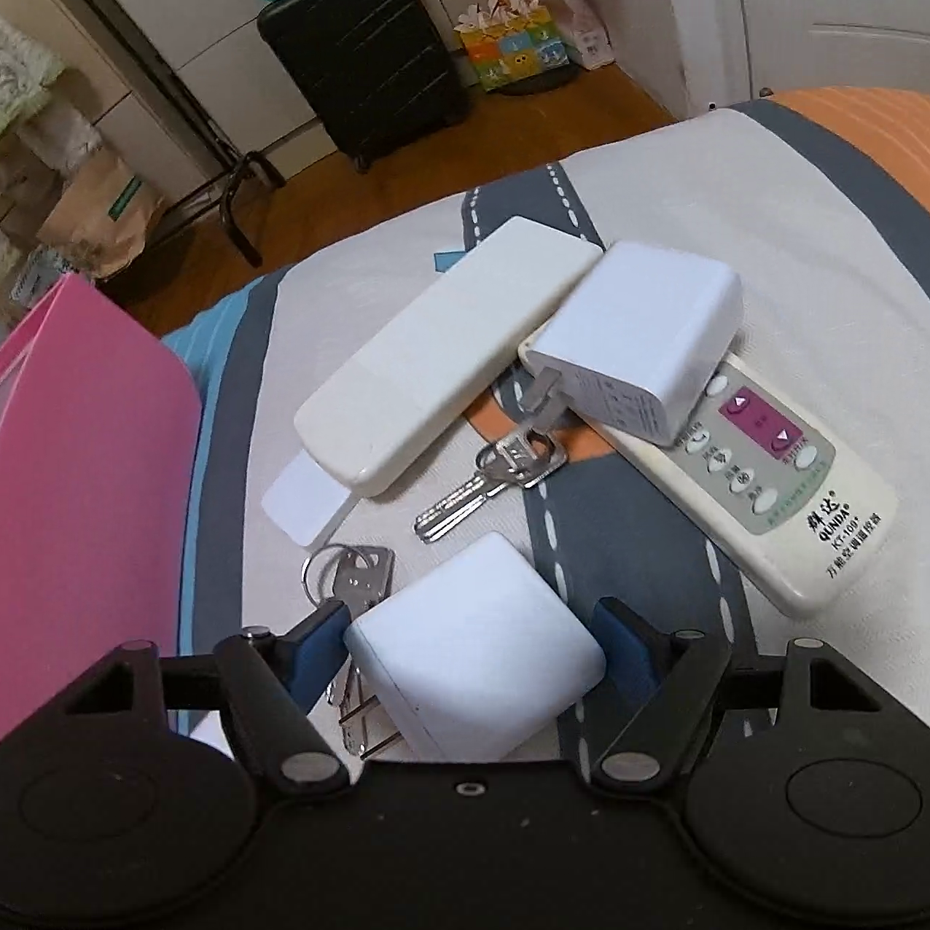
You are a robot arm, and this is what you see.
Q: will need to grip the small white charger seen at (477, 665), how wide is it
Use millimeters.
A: Just about 51 millimeters.
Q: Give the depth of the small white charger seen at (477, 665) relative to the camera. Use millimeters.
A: That's 125 millimeters.
